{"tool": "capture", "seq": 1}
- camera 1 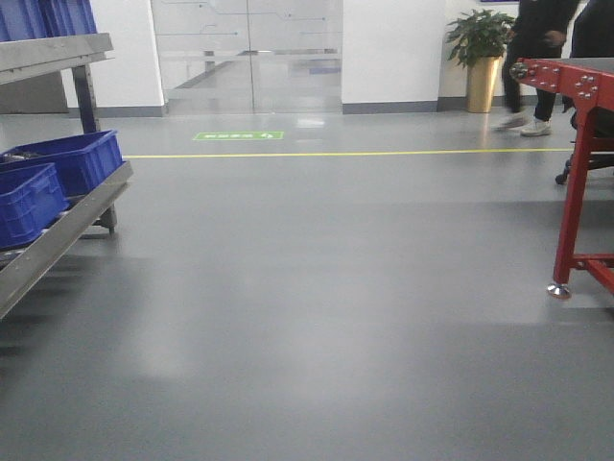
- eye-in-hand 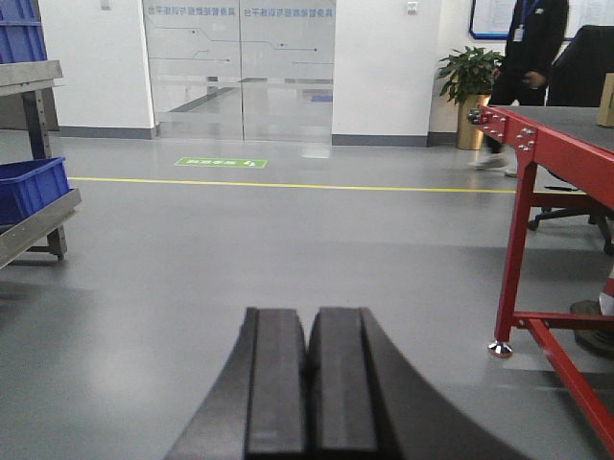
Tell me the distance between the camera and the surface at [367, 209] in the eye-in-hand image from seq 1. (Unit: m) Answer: The depth is 2.99m.
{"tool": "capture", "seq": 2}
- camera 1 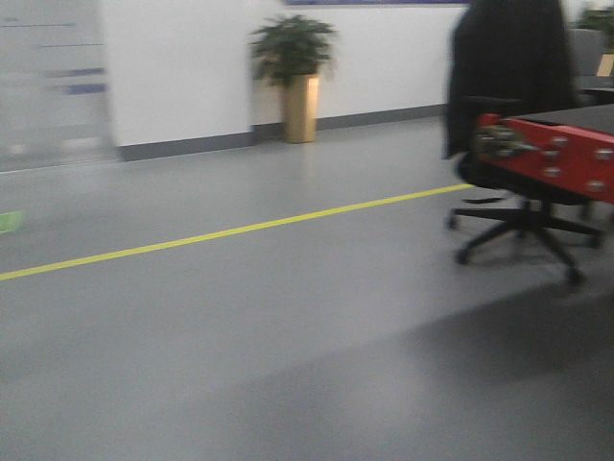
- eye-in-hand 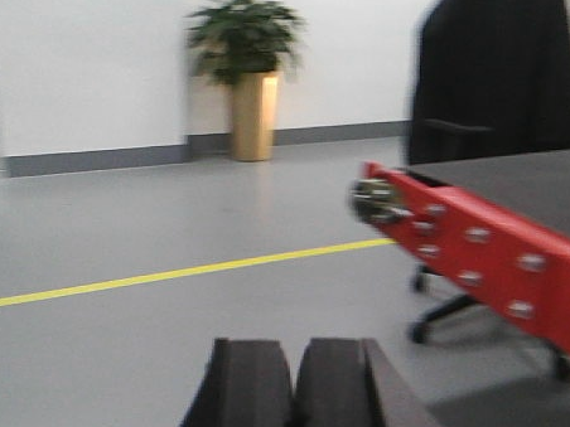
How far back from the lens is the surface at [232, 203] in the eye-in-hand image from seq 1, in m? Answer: Looks like 2.98m.
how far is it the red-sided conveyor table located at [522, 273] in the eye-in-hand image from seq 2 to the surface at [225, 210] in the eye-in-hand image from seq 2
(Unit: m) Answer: Just about 2.26m.
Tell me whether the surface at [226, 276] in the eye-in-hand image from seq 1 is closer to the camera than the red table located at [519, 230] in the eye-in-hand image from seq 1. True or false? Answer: false
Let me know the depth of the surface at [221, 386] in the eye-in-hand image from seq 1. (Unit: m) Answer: 0.09m or so.
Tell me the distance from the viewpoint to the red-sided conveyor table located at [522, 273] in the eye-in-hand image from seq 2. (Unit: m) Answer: It's roughly 0.66m from the lens.
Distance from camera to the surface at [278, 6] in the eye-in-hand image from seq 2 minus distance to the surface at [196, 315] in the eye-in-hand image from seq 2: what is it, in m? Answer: 1.62m.
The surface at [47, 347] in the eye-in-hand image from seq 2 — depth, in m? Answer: 1.81m.
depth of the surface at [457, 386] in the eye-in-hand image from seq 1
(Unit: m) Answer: That's 1.44m.
